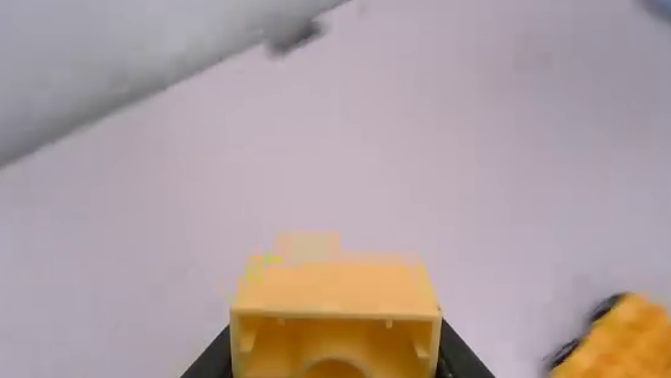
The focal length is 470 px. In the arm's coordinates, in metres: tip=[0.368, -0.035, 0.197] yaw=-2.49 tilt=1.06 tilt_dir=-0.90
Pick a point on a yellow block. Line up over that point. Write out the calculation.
Yellow block: at (336, 295)
Where the gripper would land: (333, 343)
Error right in the image ~ 0.001 m
Error up in the image ~ 0.000 m
Image right, in the arm's axes = (cos(yaw), sin(yaw)) = (cos(-2.49), sin(-2.49)) = (-0.795, -0.606)
Image up, in the arm's axes = (-sin(yaw), cos(yaw)) = (0.606, -0.795)
Move = error right * image right + error up * image up = 0.001 * (-0.795, -0.606) + 0.000 * (0.606, -0.795) = (-0.001, -0.001) m
New position = tip + move = (0.368, -0.035) + (-0.001, -0.001) = (0.367, -0.036) m
Distance to move = sqrt((-0.001)**2 + (-0.001)**2) = 0.001 m
Lined up to begin with (within 0.02 m)? 0.001 < 0.02, so yes
